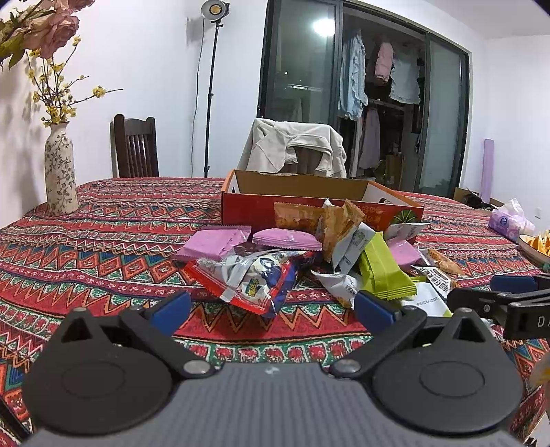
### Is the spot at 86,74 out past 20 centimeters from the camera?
yes

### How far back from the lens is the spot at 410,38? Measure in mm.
It's roughly 1976 millimeters from the lens.

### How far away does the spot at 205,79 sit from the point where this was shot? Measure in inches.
Depth: 63.9 inches.

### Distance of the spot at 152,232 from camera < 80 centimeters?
yes

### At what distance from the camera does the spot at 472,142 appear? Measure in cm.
About 212.9 centimeters from the camera.

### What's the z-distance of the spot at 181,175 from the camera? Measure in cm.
Roughly 168.1 centimeters from the viewpoint.

